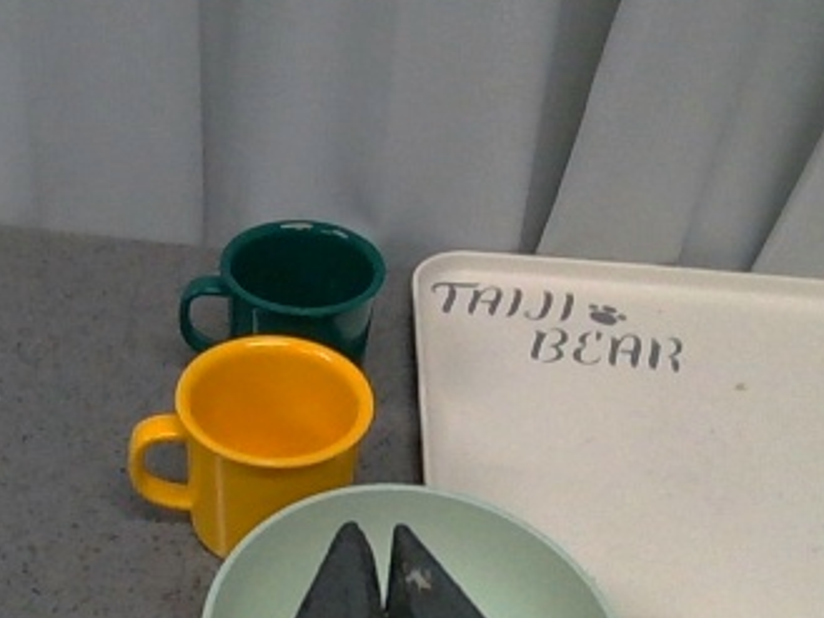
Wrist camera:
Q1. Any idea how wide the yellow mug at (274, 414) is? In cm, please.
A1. 8.7 cm

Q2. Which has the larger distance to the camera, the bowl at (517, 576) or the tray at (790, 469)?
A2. the tray

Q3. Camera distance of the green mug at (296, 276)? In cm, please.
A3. 48.9 cm

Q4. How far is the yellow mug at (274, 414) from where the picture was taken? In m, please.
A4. 0.410 m

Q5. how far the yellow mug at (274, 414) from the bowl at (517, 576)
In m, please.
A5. 0.117 m

